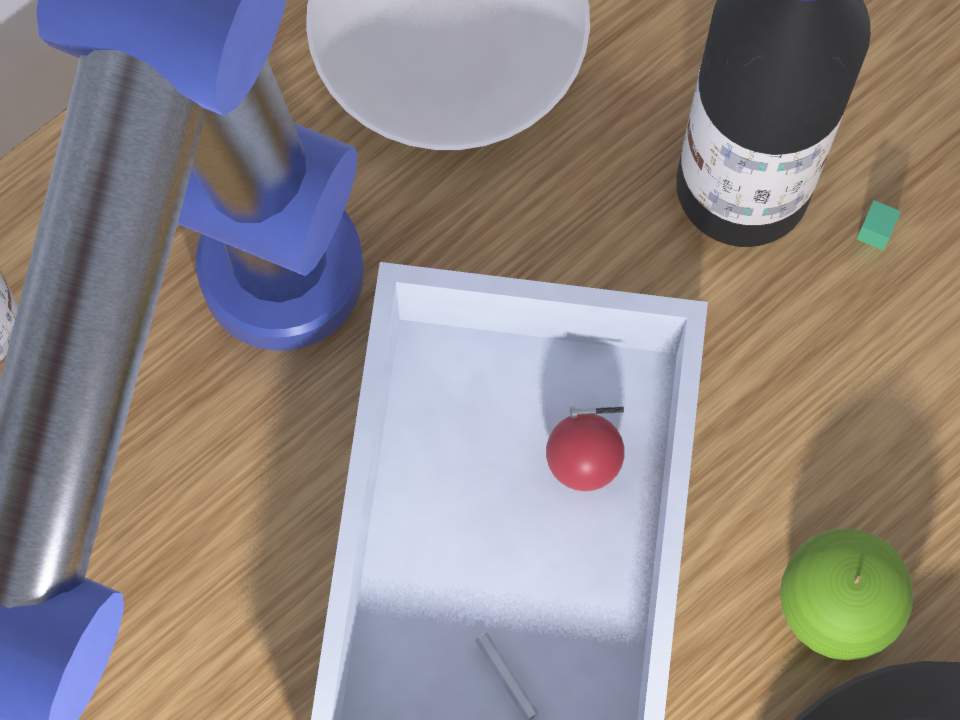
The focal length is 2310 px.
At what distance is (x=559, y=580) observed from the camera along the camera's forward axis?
55.69 inches

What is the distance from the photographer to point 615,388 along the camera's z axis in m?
1.451

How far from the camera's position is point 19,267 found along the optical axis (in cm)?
147.7

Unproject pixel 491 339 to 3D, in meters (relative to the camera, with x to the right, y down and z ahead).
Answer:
(0.007, -0.013, 1.461)

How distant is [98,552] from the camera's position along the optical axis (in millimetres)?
1422

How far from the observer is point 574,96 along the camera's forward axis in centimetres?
151.4

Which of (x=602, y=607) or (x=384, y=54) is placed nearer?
(x=602, y=607)

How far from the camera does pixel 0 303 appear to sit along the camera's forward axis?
1.404 m

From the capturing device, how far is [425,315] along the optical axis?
1.450m

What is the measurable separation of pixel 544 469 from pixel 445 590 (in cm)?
9.8

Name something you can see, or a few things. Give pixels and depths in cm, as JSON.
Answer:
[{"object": "block", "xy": [878, 225], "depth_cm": 146.4}, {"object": "ball", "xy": [585, 452], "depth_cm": 139.0}]

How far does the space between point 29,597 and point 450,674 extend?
0.394 metres

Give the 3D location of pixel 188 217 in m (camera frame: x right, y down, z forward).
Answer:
(-0.166, -0.081, 1.311)

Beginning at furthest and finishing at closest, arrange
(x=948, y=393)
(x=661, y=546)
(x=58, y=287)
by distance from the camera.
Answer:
(x=948, y=393)
(x=661, y=546)
(x=58, y=287)

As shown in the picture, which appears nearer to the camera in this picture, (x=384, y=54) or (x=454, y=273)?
(x=454, y=273)

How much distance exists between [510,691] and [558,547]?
9.5 centimetres

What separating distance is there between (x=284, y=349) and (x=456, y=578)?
0.599 ft

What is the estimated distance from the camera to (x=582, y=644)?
4.602 feet
